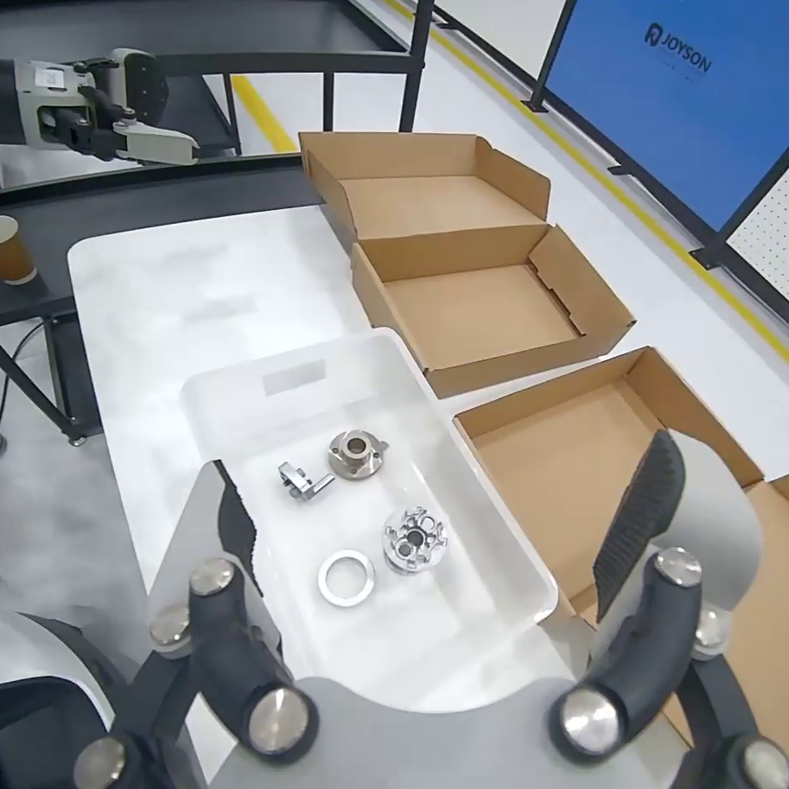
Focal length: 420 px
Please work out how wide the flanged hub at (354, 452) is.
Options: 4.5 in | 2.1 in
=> 2.1 in
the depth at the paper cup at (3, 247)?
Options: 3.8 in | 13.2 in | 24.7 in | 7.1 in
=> 24.7 in
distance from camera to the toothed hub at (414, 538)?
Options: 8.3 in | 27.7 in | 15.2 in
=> 15.2 in
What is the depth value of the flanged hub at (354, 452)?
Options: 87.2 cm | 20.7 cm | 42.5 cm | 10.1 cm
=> 42.5 cm
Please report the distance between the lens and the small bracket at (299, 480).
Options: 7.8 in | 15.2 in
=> 15.2 in
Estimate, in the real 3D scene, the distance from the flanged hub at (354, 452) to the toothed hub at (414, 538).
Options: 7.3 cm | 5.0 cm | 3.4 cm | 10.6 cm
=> 10.6 cm
